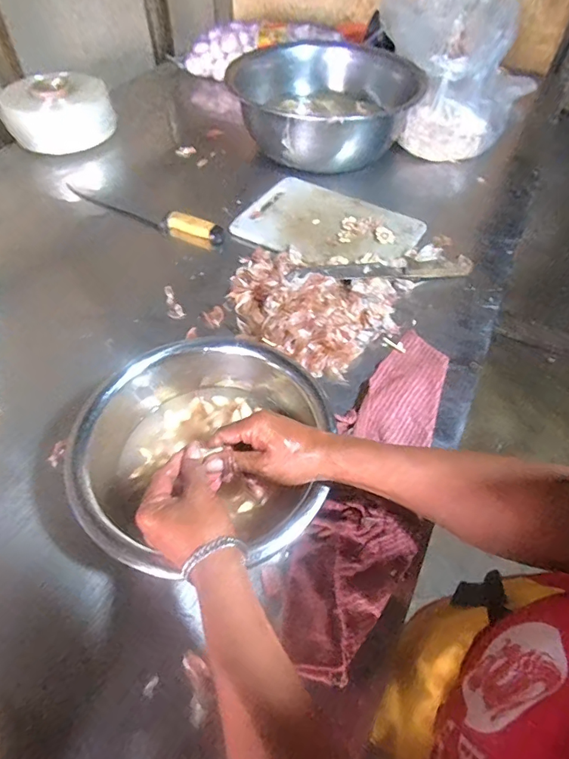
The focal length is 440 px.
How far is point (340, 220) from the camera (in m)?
0.89
